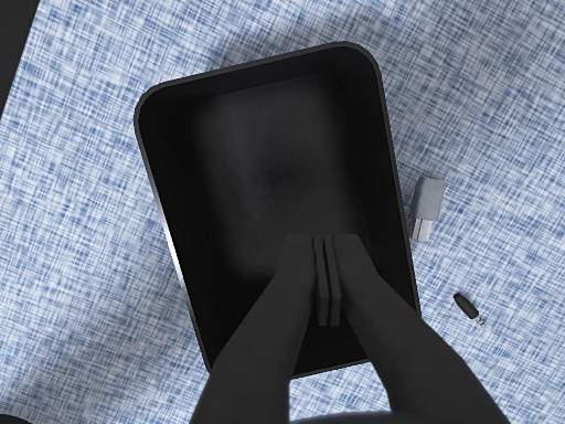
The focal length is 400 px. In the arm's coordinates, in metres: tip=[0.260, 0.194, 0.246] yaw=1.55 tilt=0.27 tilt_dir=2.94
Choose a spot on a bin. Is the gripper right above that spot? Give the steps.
Bin: at (274, 184)
Going straight down, the gripper lands at: (290, 180)
Gap right in the picture ≈ -0.011 m
Gap up in the picture ≈ -0.003 m
Picture right, in the arm's axes = (cos(yaw), sin(yaw)) = (cos(1.55), sin(1.55)) = (0.021, 1.000)
Picture up, in the arm's axes = (-sin(yaw), cos(yaw)) = (-1.000, 0.021)
Move = gap right × picture right + gap up × picture up = -0.011 × (0.021, 1.000) + (-0.003) × (-1.000, 0.021) = (0.003, -0.011) m
Target = tip + move = (0.260, 0.194) + (0.003, -0.011) = (0.263, 0.183) m
Distance to move = √(0.003² + (-0.011)²) = 0.011 m
Lined up (within 0.02 m)? 0.011 < 0.02, so yes
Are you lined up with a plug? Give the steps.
Plug: at (425, 207)
Going straight down, the gripper lands at: (290, 180)
Gap right in the picture ≈ 0.089 m
Gap up in the picture ≈ -0.016 m
Picture right, in the arm's axes = (cos(yaw), sin(yaw)) = (cos(1.55), sin(1.55)) = (0.021, 1.000)
Picture up, in the arm's axes = (-sin(yaw), cos(yaw)) = (-1.000, 0.021)
Move = gap right × picture right + gap up × picture up = 0.089 × (0.021, 1.000) + (-0.016) × (-1.000, 0.021) = (0.018, 0.089) m
Target = tip + move = (0.260, 0.194) + (0.018, 0.089) = (0.278, 0.283) m
Distance to move = √(0.018² + 0.089²) = 0.091 m
Lined up (within 0.02 m)? 0.091 ≥ 0.02, so no
